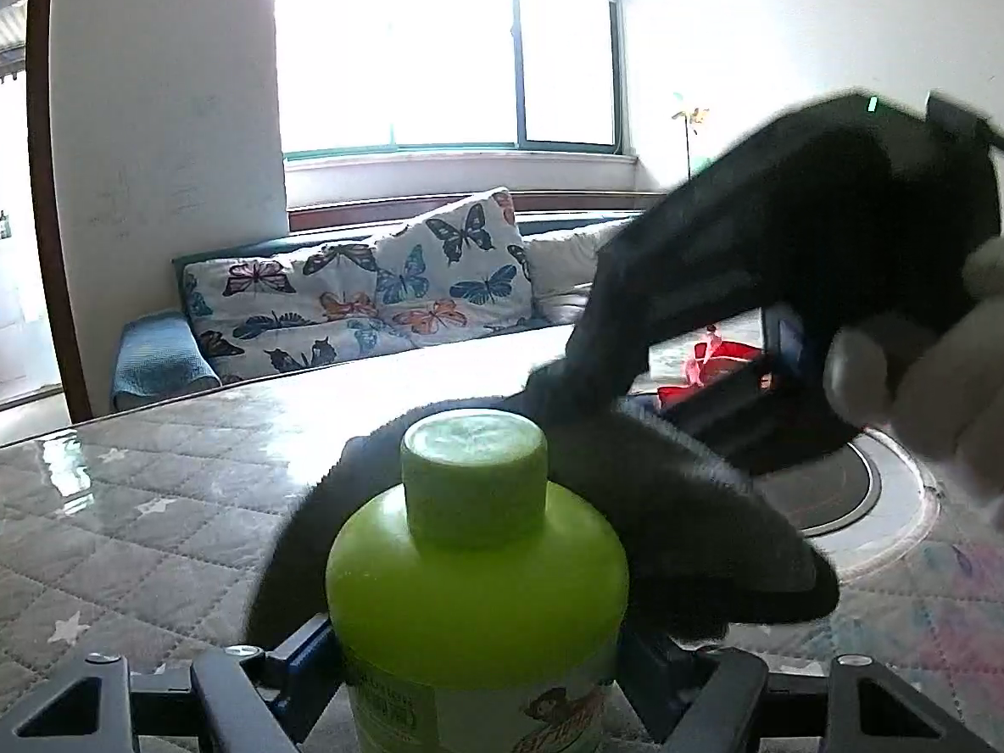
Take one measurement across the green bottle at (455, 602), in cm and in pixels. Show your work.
True size ≈ 5.4 cm
Opposite edges: (328, 602), (625, 602)
Apparent size = 625 - 328 = 297 px
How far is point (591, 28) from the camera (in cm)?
288.5
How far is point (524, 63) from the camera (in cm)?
284.6
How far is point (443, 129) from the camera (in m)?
2.83
